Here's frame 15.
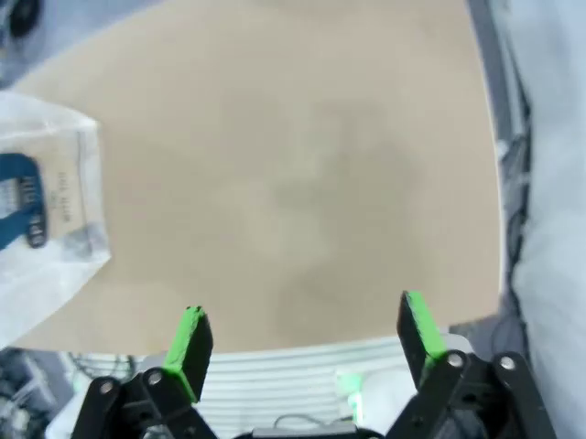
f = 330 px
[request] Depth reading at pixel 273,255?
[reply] 471 millimetres.
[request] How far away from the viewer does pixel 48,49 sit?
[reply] 1256 millimetres.
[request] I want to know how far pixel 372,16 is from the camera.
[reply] 397 millimetres.
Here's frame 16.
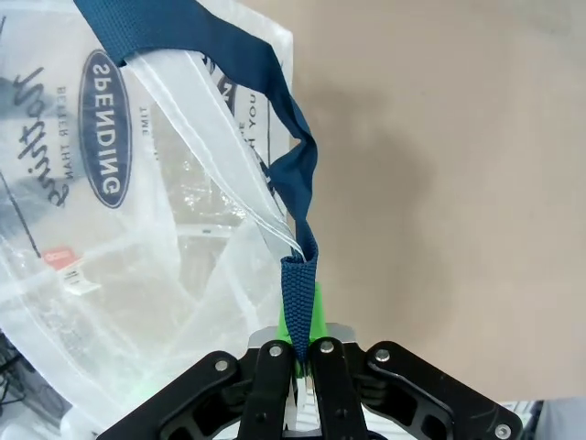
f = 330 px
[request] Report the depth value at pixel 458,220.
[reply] 341 millimetres.
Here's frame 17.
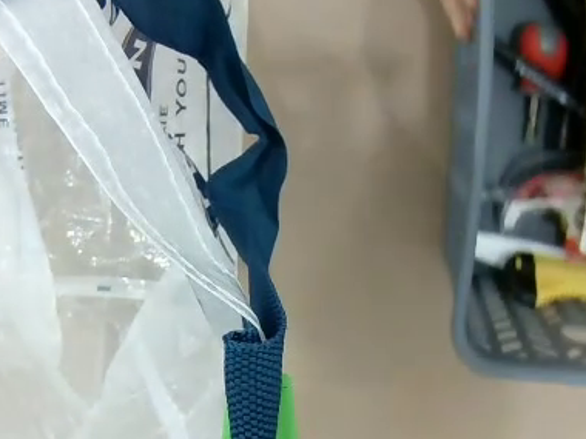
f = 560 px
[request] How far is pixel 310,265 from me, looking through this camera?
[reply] 363 millimetres.
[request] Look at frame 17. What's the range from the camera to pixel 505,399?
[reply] 363 millimetres.
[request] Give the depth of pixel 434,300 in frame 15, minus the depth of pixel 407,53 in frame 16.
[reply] 161 millimetres.
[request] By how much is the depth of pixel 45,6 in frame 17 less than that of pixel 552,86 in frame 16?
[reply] 193 millimetres.
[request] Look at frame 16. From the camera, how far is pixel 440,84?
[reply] 312 millimetres.
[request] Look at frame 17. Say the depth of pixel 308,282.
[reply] 365 millimetres.
